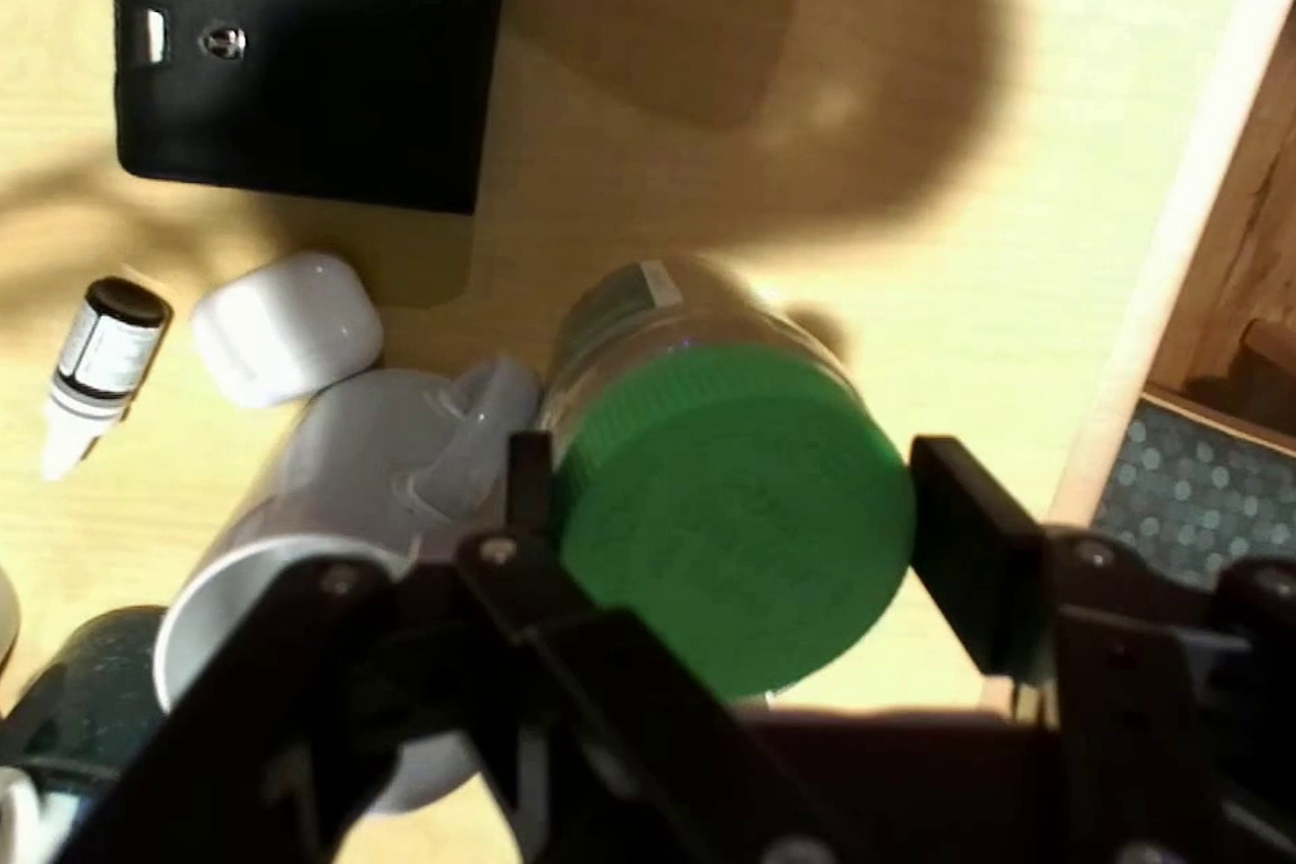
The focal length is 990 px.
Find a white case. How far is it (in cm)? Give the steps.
Pixel: (289, 328)
Endpoints: (207, 369), (366, 293)
Size in pixels = √((366 − 207)² + (369 − 293)²) = 176 px
Actual size ≈ 5.9 cm
Distance from the camera = focal length × actual size / size in pixels = 990 × 5.9 / 176 = 33.2 cm
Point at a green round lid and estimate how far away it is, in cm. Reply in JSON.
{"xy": [742, 526], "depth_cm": 15.1}
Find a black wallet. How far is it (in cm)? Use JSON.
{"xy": [307, 50], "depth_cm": 28.4}
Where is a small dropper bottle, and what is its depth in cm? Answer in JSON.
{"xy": [107, 350], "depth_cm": 31.8}
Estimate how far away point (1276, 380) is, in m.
1.08
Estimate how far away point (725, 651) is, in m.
0.16
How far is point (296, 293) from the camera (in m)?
0.32
